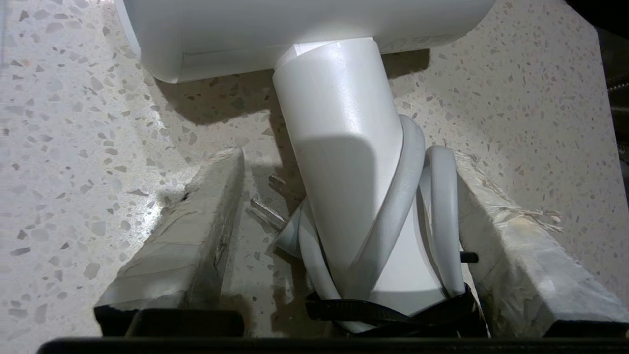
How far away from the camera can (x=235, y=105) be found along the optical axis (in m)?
0.16

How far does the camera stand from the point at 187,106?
15.3 cm

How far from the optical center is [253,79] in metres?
0.17

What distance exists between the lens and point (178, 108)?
0.15m

